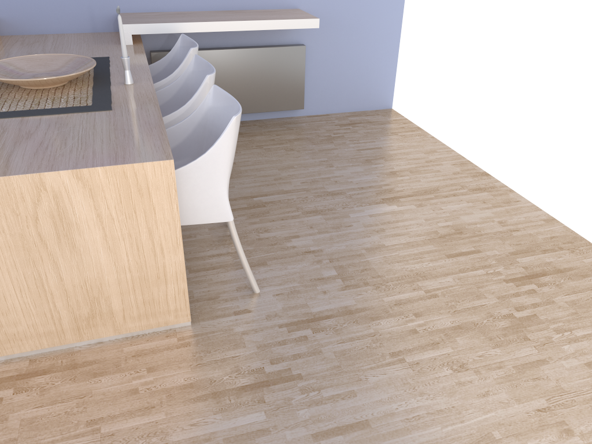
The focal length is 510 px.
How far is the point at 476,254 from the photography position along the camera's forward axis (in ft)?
8.33

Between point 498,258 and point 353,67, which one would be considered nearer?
point 498,258

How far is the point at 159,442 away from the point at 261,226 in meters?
1.34

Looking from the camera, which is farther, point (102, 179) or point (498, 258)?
point (498, 258)

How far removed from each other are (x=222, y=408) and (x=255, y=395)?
0.39 ft

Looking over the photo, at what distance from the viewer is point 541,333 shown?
2055 millimetres

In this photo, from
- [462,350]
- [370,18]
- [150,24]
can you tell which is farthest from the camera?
[370,18]

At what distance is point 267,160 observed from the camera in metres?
3.49

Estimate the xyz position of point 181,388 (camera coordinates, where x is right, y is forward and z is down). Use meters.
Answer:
(-0.40, 1.78, 0.58)

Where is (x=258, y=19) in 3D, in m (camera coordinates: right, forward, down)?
(-0.25, 3.41, -1.35)

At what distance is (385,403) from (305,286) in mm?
692

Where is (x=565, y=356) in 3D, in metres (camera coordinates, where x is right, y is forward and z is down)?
(1.02, 1.95, 0.51)

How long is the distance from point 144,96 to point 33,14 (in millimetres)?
1709

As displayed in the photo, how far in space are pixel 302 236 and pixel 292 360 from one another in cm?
87

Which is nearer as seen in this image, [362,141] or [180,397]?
[180,397]

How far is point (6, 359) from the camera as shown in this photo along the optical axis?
1.88m

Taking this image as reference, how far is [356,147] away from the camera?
147 inches

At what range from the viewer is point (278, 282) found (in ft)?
7.58

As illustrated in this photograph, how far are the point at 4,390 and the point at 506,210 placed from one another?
2590 mm

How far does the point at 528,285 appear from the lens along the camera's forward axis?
2.33 meters

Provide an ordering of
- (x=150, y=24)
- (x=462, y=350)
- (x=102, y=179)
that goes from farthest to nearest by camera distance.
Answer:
(x=150, y=24) → (x=462, y=350) → (x=102, y=179)

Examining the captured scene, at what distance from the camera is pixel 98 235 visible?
1.74 m

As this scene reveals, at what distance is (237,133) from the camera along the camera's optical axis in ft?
6.42
